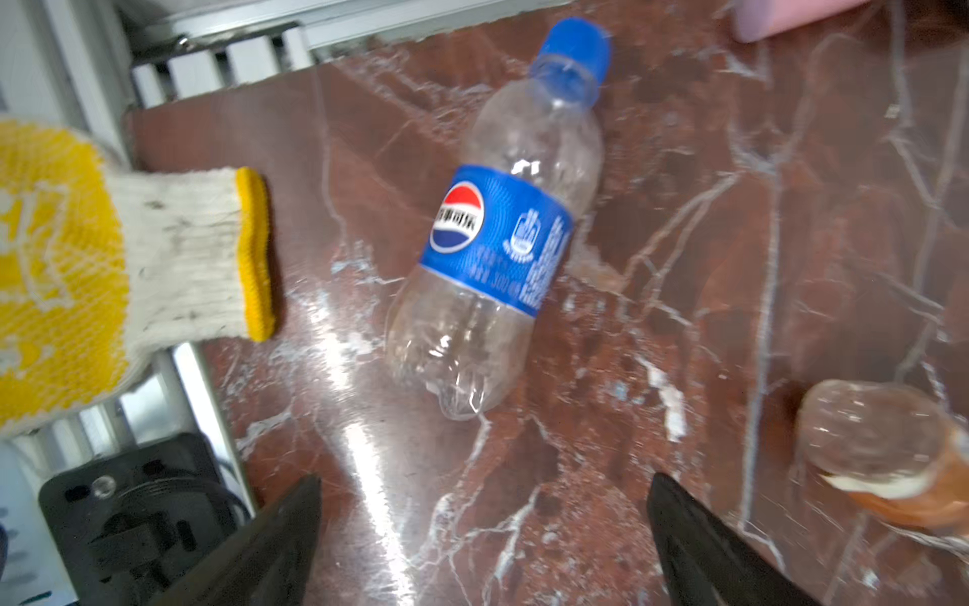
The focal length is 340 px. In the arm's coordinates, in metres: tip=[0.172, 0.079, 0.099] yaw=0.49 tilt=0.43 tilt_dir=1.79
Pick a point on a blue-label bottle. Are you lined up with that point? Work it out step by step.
Blue-label bottle: pixel (498, 236)
Where the gripper would land: (458, 391)
Error right in the image: about 0.014 m
Error up in the image: about 0.074 m
Image right, in the arm's axes = (cos(yaw), sin(yaw)) = (cos(0.49), sin(0.49)) = (0.882, 0.471)
Image up, in the arm's axes = (-sin(yaw), cos(yaw)) = (-0.471, 0.882)
Move = error right * image right + error up * image up = 0.014 * (0.882, 0.471) + 0.074 * (-0.471, 0.882) = (-0.023, 0.072) m
Goal = tip + move = (0.172, 0.079) + (-0.023, 0.072) = (0.149, 0.151) m
Length of the move = sqrt((-0.023)^2 + 0.072^2) = 0.076 m
Lined up (within 0.02 m)? 0.076 >= 0.02, so no
